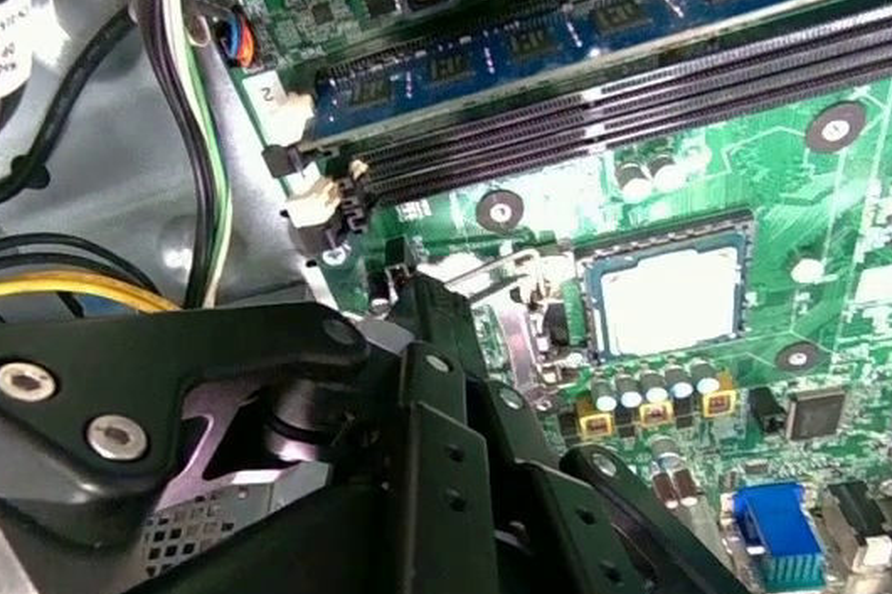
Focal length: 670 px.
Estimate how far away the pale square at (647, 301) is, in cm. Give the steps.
Physical size ≈ 3.9 cm
Edge pixels: (593, 314), (744, 279)
Size in pixels = √((744 − 593)² + (314 − 279)²) = 155 px
Distance = focal length × physical size ÷ size in pixels = 670 × 3.9 ÷ 155 = 16.9 cm
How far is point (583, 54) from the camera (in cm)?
11.0
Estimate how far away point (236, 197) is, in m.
0.172
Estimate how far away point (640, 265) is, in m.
0.170
